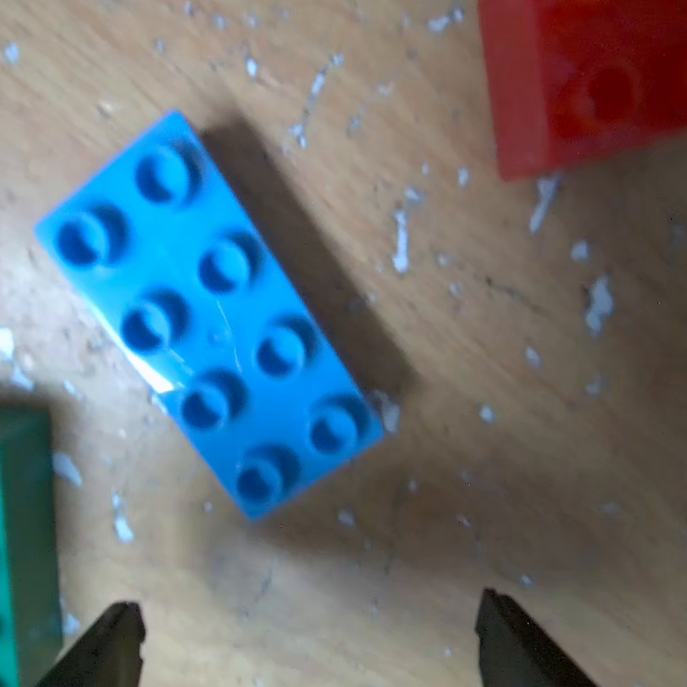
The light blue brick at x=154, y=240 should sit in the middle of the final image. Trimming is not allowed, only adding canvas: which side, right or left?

left

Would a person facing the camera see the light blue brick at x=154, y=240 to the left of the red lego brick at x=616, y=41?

no

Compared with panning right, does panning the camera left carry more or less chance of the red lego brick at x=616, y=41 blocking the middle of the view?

less

